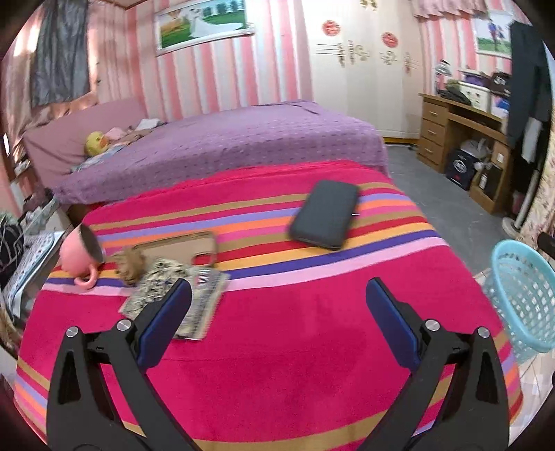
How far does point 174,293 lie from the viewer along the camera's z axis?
91 millimetres

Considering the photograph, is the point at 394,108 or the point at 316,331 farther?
the point at 394,108

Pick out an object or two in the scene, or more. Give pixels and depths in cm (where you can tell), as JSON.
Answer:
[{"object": "tipped pink mug", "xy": [82, 255]}, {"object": "purple bed", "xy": [225, 146], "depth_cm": 92.5}, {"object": "black phone", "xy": [324, 213], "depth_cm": 30.4}, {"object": "basket", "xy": [524, 295]}, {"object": "cloth", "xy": [278, 347], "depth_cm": 17.1}, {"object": "crumpled brown scrap", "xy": [130, 265], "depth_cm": 21.8}]

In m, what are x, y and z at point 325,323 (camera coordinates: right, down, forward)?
(0.047, 0.099, 0.186)

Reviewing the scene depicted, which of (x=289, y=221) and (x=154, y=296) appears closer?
(x=154, y=296)

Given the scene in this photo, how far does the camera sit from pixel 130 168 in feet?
2.96

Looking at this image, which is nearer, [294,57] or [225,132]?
[225,132]

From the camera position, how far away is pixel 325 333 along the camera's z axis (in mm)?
178

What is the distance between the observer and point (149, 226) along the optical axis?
1.098ft

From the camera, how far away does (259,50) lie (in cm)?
210.0

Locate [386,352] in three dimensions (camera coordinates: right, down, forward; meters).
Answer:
(0.100, 0.120, 0.149)

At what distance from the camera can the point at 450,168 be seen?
148.0cm

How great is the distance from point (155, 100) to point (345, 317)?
3243 mm

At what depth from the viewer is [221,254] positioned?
0.28 metres

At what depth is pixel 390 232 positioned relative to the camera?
27.7 centimetres

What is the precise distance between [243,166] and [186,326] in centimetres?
86.5

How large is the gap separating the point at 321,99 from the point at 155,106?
87.13 inches

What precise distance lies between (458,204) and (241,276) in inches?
66.29
